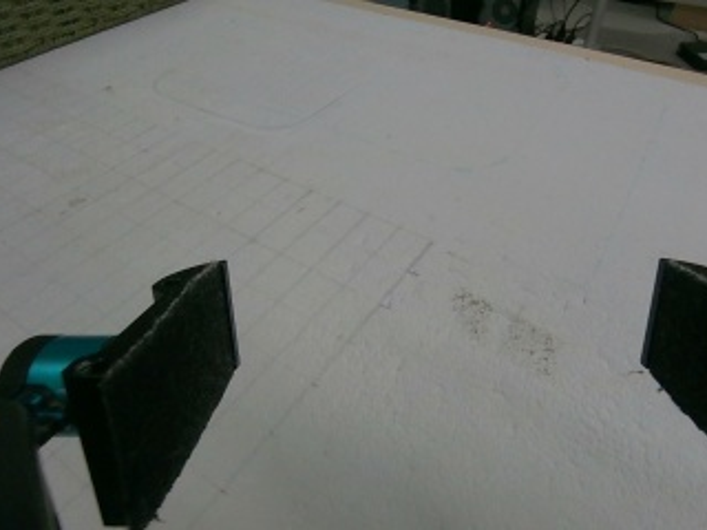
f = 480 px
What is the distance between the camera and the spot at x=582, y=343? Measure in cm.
around 19.2 cm
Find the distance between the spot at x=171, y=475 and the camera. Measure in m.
around 0.076 m
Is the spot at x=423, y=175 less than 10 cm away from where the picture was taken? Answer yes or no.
no
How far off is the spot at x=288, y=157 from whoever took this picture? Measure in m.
around 0.299 m
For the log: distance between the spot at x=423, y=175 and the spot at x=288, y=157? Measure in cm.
around 8.4 cm
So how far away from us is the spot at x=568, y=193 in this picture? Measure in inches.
around 10.2 in
